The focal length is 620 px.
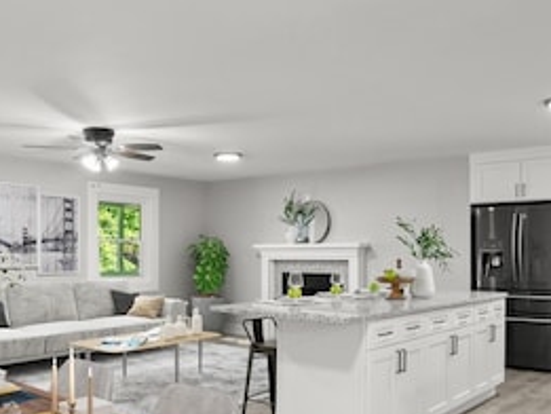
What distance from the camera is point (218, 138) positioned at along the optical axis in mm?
5989

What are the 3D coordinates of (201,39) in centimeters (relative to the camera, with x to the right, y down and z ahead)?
(-39, -87, 326)

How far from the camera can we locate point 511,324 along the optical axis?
258 inches

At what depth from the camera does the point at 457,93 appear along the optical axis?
440cm

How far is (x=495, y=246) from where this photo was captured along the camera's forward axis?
6708 millimetres

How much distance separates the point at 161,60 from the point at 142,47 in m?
0.24

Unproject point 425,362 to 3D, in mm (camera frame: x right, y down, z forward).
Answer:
(1012, 1064, 4190)

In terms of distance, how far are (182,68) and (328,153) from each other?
3414 millimetres

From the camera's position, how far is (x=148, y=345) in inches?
213

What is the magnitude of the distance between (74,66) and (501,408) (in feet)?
13.4

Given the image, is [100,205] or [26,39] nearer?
[26,39]

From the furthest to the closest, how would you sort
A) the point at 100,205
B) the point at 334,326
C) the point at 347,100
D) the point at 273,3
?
the point at 100,205
the point at 347,100
the point at 334,326
the point at 273,3

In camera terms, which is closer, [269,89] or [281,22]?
[281,22]

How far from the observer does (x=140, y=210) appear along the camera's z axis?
872 cm

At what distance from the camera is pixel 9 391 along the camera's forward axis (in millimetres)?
2334

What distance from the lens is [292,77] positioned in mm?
3976

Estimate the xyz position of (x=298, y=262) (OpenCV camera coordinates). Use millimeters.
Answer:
(303, 782, 8423)

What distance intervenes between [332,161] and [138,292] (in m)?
3.23

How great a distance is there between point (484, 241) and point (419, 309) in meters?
2.99

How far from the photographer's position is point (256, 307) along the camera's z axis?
4.10m

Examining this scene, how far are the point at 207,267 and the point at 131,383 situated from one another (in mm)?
3391

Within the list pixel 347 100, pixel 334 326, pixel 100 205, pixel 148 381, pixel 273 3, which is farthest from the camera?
pixel 100 205

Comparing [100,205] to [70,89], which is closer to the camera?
[70,89]
